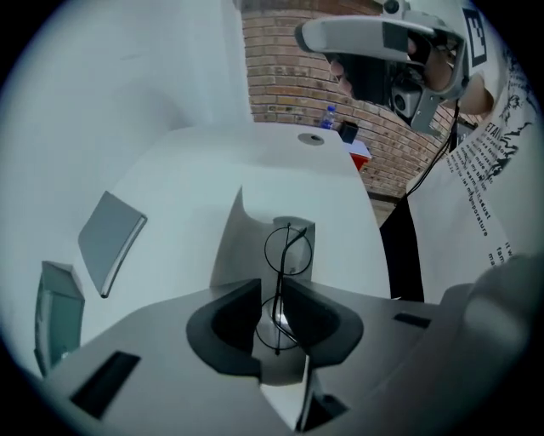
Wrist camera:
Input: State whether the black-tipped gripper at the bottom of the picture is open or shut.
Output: Slightly open
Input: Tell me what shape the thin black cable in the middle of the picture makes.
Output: It is bent into rounded loops.
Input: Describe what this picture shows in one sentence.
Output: A fisheye view from a gripper over a white table shows a thin black cable on a curved pale sheet or holder, two grey objects to the left, and a person at the right holding another handheld device, with a brick wall behind.
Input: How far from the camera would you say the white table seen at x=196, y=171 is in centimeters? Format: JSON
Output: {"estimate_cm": 23.1}
